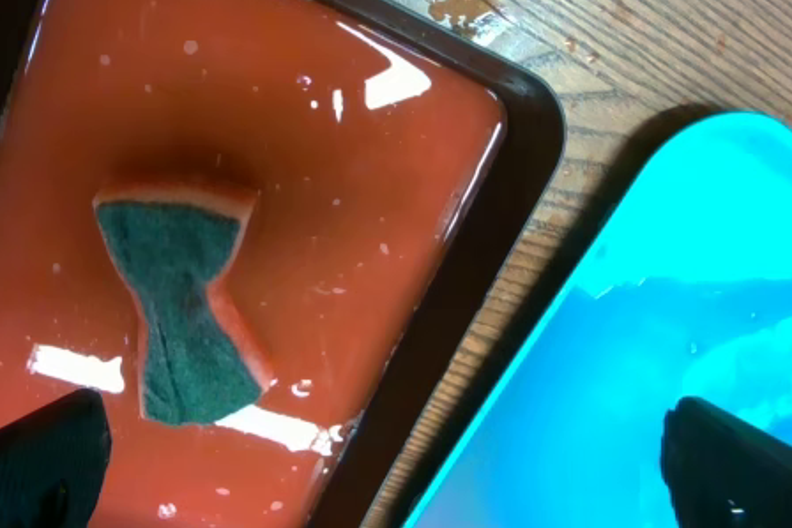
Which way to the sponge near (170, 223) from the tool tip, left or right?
Left, no doubt.
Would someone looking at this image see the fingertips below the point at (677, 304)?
Yes.
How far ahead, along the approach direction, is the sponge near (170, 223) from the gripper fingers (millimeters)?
101mm from the fingertips.
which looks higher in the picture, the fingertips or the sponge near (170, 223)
In the picture, the sponge near (170, 223) appears higher than the fingertips.
